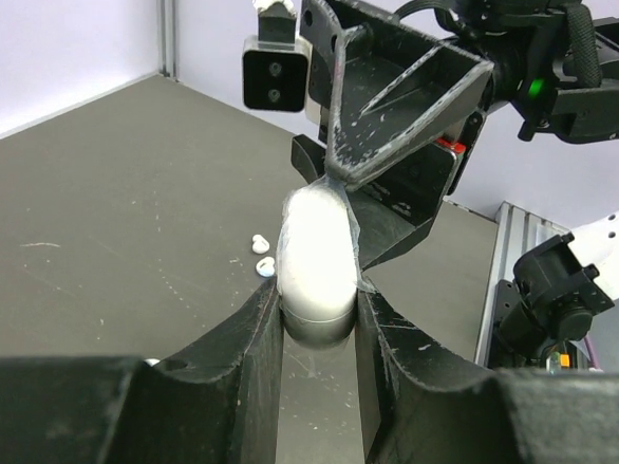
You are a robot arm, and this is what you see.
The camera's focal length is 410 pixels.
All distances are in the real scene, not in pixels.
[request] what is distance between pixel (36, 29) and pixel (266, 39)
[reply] approximately 54 cm
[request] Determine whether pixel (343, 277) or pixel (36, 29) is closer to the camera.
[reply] pixel (343, 277)
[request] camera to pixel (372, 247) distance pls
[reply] approximately 19 cm
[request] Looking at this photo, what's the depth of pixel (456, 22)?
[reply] approximately 23 cm
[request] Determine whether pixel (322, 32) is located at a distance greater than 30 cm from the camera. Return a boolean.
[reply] false
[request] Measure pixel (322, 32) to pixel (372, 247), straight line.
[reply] approximately 10 cm
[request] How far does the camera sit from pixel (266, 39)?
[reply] approximately 25 cm
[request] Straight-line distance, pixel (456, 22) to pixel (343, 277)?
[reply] approximately 19 cm
